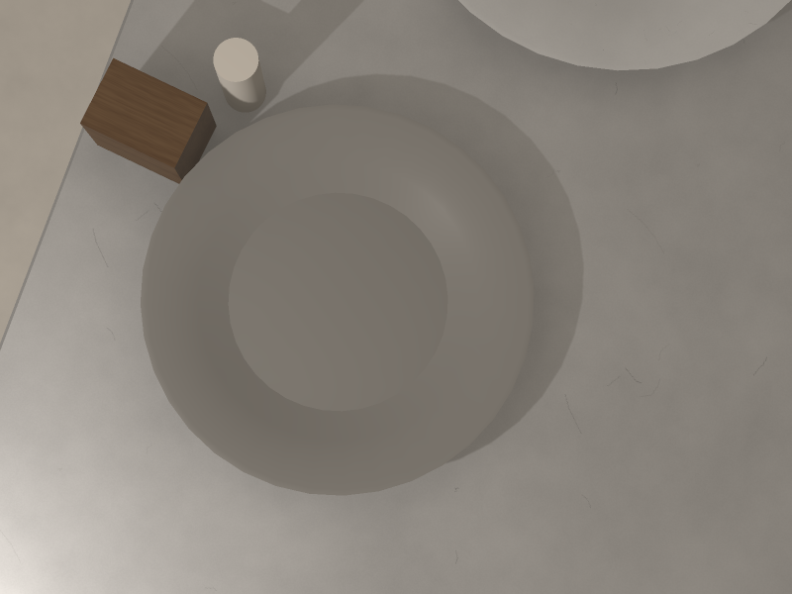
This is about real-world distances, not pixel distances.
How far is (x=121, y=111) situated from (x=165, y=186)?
6.4cm

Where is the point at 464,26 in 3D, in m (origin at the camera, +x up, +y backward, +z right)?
(0.151, -0.853, 0.038)

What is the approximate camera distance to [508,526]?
824 mm

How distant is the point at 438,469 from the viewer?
0.826m

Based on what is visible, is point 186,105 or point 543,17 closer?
point 186,105

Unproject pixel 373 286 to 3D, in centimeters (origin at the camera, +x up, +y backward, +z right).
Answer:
(0.6, -83.2, -1.2)

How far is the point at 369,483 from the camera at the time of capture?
31.59 inches

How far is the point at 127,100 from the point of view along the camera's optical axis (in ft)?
2.584

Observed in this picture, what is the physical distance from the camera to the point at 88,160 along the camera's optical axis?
33.04 inches

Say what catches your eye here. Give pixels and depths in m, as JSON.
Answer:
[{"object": "plate", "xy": [337, 300], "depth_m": 0.831}, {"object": "block", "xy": [148, 122], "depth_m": 0.787}]

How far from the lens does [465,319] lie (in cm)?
82.8

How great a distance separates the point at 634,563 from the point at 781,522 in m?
0.083

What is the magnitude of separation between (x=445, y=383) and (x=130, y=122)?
0.705ft

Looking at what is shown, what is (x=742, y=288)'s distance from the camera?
0.842 meters

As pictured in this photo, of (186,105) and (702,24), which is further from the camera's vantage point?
(702,24)

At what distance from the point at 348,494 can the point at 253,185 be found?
0.174 meters

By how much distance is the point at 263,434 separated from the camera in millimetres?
812
